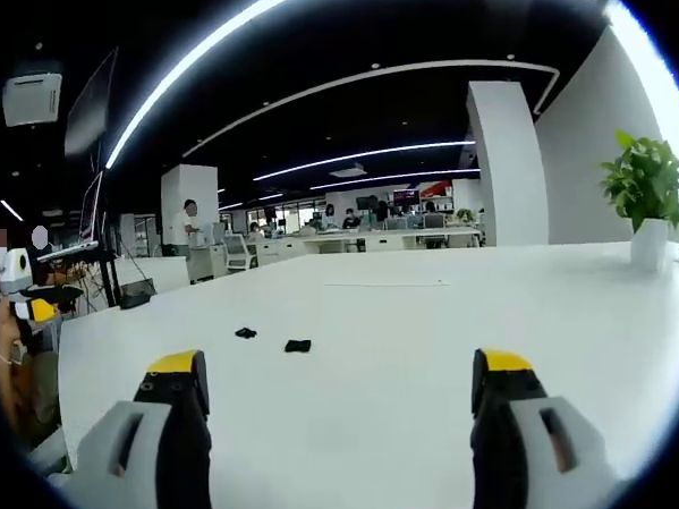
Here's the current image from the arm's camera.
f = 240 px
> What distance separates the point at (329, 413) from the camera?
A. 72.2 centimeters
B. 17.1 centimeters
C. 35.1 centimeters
B.
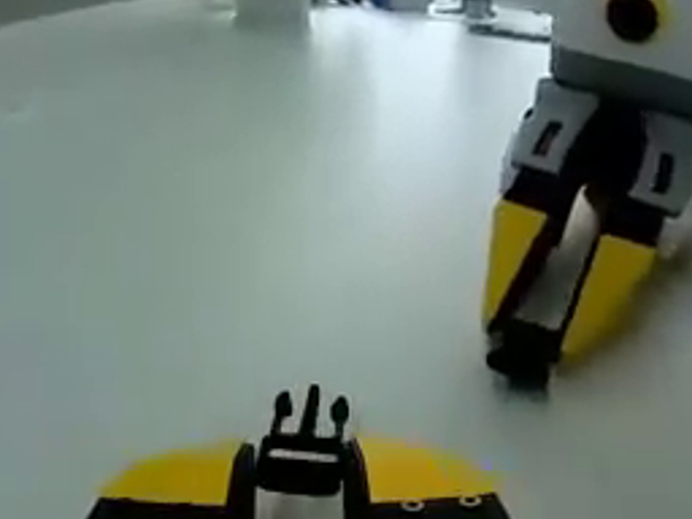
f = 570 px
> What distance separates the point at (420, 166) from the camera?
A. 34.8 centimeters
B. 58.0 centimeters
A.
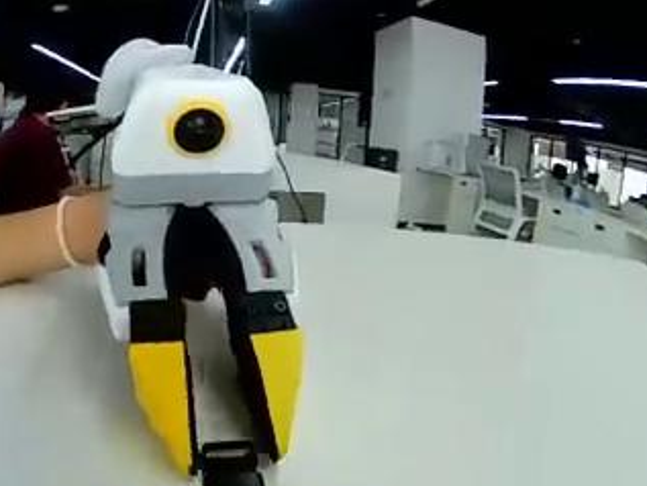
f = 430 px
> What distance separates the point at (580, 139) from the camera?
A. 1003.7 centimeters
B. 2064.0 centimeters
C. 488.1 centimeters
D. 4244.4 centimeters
C.
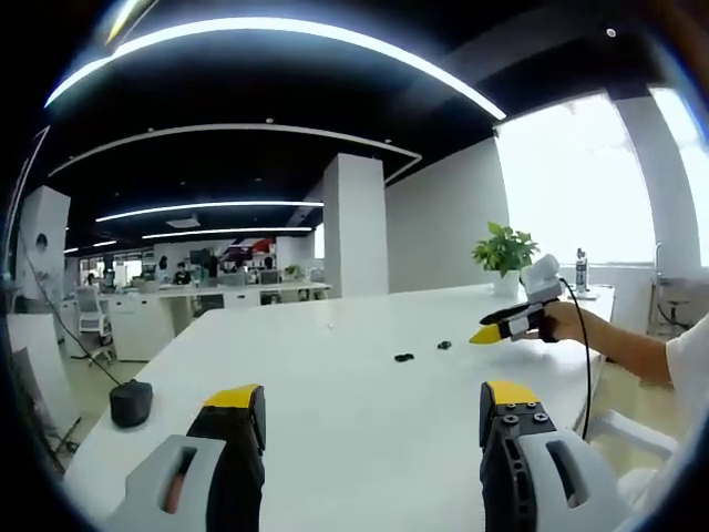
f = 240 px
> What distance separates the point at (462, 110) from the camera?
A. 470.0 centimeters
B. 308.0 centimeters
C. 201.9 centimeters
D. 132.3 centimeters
C.
